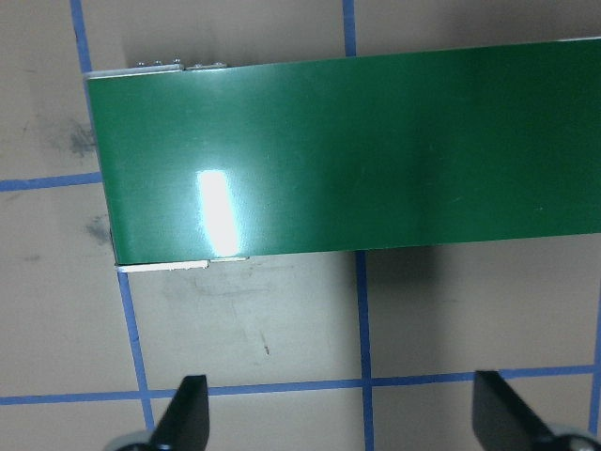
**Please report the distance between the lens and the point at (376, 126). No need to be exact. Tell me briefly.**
Maybe 341 millimetres.

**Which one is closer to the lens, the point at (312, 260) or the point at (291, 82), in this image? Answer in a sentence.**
The point at (291, 82) is closer to the camera.

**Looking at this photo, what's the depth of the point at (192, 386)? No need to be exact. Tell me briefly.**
About 135 millimetres.

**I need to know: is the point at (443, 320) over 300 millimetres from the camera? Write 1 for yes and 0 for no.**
1

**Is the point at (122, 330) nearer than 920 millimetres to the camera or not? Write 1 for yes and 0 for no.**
1

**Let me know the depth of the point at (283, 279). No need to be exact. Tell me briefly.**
Approximately 439 millimetres.

